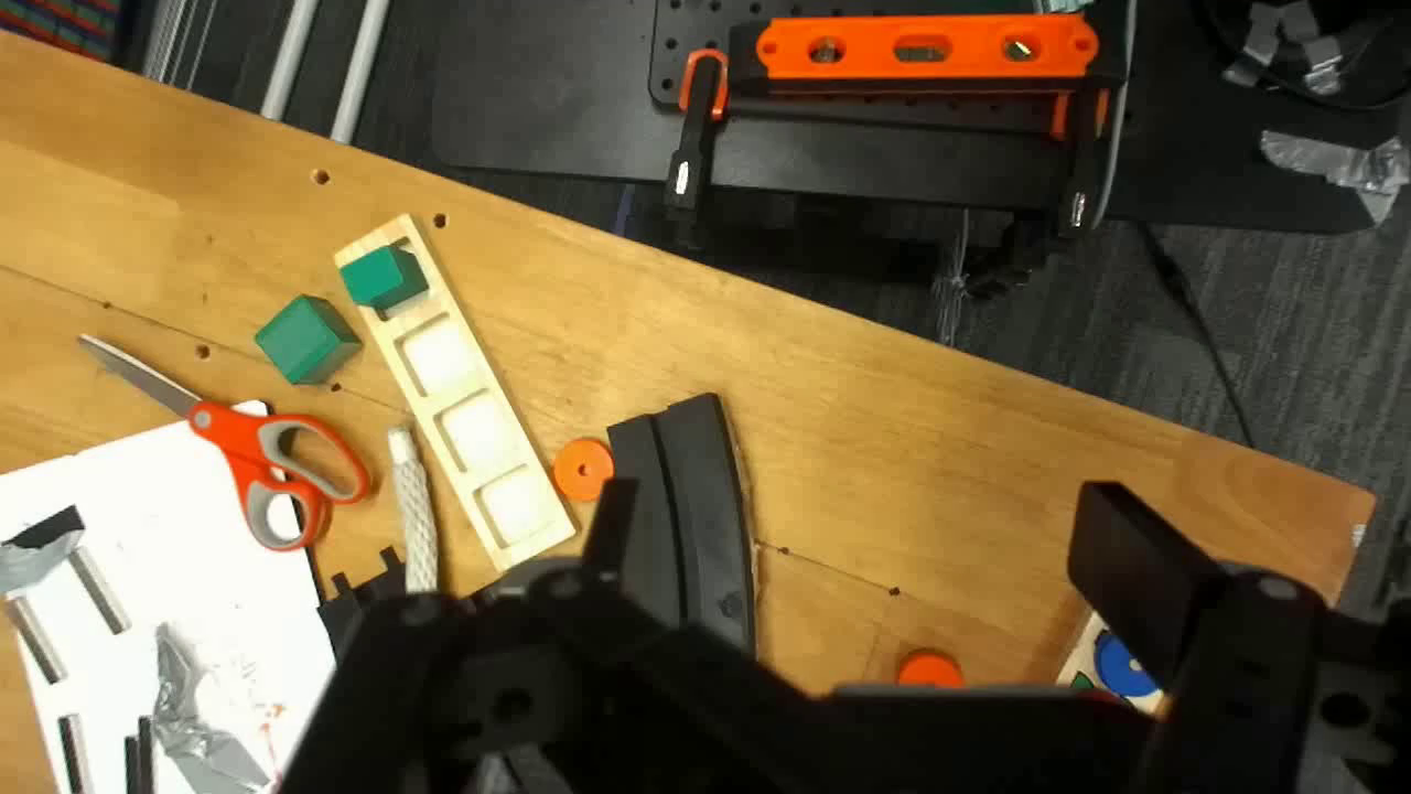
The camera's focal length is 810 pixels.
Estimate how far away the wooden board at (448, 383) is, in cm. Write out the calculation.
Physical span ~ 21.7 cm
Opposite edges: (369, 234), (538, 553)
Span in pixels = sqrt((538 - 369)**2 + (553 - 234)**2) = 361 px
Depth = focal length * physical span / span in pixels = 810 * 21.7 / 361 = 48.7 cm
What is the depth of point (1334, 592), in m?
0.448
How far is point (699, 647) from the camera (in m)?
0.094
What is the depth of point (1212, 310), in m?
1.224
